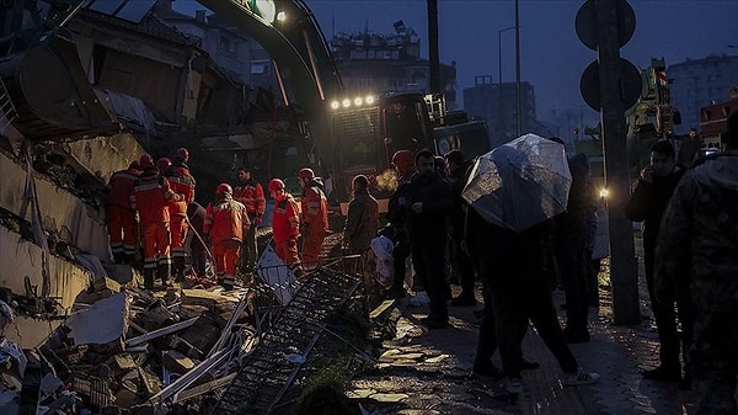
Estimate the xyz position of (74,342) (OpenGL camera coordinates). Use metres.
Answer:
(-2.67, -1.23, -7.67)

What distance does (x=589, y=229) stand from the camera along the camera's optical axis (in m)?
9.32

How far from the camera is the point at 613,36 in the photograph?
8.50 m

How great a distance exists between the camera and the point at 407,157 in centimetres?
1200

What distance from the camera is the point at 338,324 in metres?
7.57

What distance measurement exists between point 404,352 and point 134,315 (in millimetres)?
2844

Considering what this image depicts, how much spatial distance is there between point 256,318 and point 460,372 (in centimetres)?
192

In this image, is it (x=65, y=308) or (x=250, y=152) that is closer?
(x=65, y=308)

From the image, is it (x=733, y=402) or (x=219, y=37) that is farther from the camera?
(x=219, y=37)

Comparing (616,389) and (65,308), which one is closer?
(616,389)

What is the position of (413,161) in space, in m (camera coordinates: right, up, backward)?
(0.64, 0.65, -12.11)

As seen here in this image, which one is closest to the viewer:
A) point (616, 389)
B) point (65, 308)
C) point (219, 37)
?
point (616, 389)

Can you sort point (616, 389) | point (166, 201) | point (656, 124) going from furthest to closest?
point (656, 124) > point (166, 201) > point (616, 389)

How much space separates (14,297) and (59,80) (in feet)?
8.01

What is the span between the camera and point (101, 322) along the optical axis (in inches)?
312

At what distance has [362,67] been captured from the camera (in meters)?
68.7

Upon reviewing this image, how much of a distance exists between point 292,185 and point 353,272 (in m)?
14.8

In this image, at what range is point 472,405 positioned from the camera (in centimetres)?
591

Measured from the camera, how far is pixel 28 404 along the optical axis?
201 inches

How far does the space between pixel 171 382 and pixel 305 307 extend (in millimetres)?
1292

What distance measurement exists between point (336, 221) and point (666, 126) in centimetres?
810

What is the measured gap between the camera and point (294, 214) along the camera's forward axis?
1273 cm

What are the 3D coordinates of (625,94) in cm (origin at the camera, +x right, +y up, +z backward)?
(259, 114, -853)
